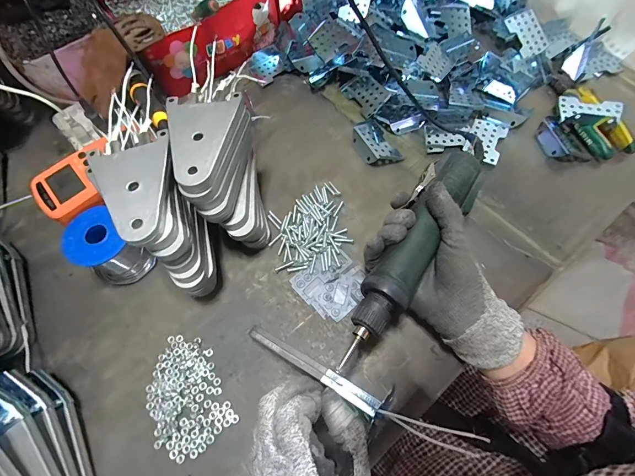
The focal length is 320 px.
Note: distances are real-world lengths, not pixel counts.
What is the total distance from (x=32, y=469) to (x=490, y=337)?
0.37m

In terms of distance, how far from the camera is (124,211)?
0.24 meters

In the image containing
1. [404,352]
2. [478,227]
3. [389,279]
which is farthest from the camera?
[478,227]

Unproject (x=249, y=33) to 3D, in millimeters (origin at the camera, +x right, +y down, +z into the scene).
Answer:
(-98, -298, 462)

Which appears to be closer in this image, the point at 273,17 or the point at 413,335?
the point at 413,335

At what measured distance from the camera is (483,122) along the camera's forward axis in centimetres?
42.5

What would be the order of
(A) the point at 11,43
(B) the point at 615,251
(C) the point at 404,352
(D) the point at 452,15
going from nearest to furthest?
(C) the point at 404,352 → (A) the point at 11,43 → (D) the point at 452,15 → (B) the point at 615,251

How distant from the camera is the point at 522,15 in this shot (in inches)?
18.51

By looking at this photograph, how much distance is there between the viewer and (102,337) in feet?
1.08

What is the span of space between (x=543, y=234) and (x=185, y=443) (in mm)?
422

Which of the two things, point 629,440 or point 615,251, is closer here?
point 629,440

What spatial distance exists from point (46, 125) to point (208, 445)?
474 millimetres

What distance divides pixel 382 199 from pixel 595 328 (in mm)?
1074

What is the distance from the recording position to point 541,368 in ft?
0.91

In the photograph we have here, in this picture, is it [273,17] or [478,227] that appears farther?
[273,17]

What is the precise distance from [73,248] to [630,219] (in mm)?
1660

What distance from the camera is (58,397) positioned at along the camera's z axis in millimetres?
278

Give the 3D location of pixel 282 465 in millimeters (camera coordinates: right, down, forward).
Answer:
(-21, 137, 191)

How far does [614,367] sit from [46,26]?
1.29 meters

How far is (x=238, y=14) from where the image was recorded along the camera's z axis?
1.451 feet

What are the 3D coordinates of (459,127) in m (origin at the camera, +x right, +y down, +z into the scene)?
(0.190, -0.148, 0.425)

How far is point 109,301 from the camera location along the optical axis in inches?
13.55

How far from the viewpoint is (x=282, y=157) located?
1.361ft
